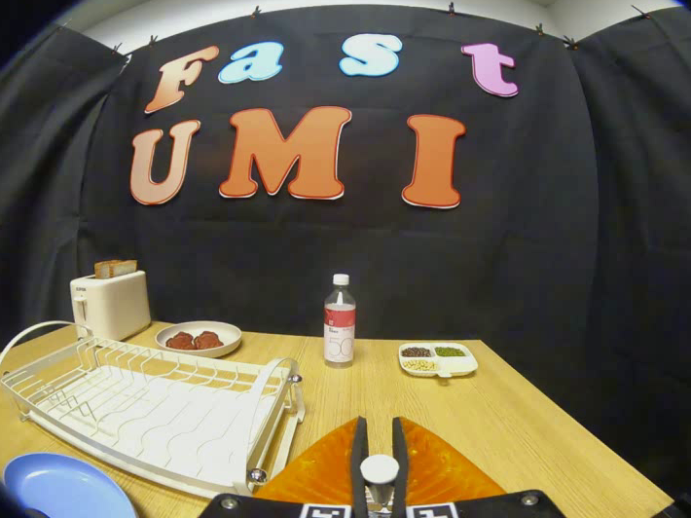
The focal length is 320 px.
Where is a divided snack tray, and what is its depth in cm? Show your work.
Position in the image: (438, 358)
Endpoints: (398, 360), (476, 360)
Size in the image = 476 - 398 = 78 px
Real size ≈ 15.0 cm
Depth = focal length · real size / size in the image = 320 · 15.0 / 78 = 61.5 cm
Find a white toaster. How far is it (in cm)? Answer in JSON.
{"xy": [110, 304], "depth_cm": 49.2}
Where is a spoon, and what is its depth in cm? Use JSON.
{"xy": [379, 469], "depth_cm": 9.6}
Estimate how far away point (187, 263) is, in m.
0.783
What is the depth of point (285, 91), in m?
0.702
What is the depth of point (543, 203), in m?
0.748
